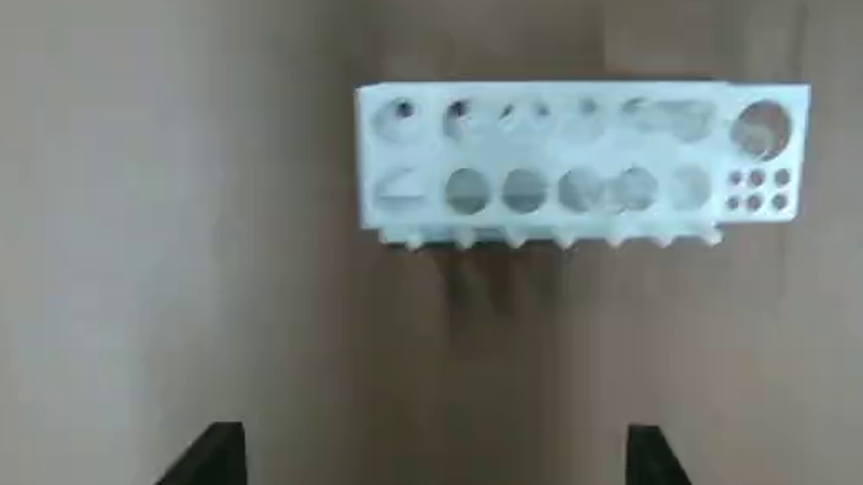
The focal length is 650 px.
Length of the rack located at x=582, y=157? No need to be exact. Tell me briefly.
About 22 cm, I think.

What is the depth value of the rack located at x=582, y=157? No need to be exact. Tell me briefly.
Estimated at 31 cm.

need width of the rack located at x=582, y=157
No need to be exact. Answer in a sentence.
That'd be about 8 cm.

